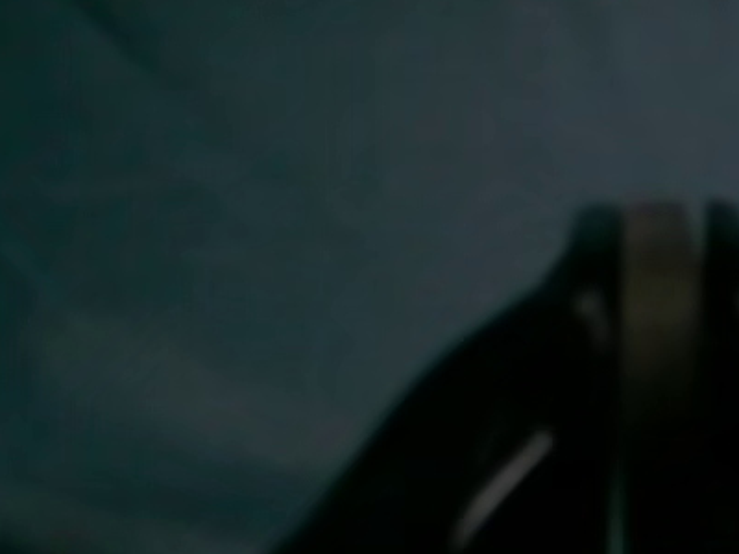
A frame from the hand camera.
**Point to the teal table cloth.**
[381, 26]

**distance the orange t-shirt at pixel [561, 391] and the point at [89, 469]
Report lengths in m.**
I'd need a view that shows the orange t-shirt, and this one doesn't.

